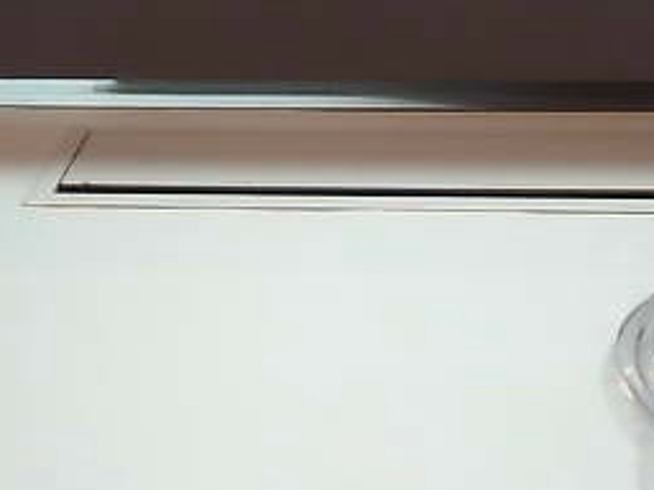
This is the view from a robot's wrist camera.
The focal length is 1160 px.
**Question:** Seen from the camera, which is farther off, the spot at pixel column 146, row 404 or the spot at pixel column 159, row 133?
**Answer:** spot at pixel column 159, row 133

**Question:** Is the spot at pixel column 195, row 396 farther from the camera than the spot at pixel column 80, row 159, or is it the other way around?
**Answer:** spot at pixel column 80, row 159

**Question:** distance the spot at pixel column 159, row 133 and the spot at pixel column 466, row 315
(Unit: centimeters) Number only.
**Answer:** 28.0

